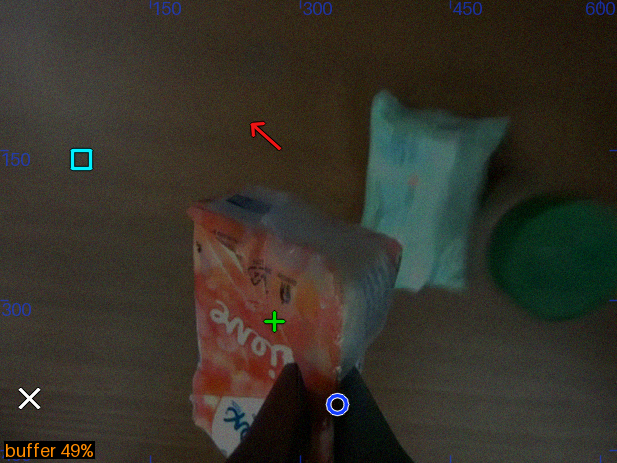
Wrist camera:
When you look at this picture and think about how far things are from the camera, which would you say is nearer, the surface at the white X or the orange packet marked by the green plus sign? the orange packet marked by the green plus sign
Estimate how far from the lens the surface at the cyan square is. 28.7 centimeters
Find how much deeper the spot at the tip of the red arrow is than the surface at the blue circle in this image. 20.1 centimeters
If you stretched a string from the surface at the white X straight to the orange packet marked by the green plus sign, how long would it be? 34.3 centimeters
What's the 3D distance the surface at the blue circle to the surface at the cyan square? 27.5 centimeters
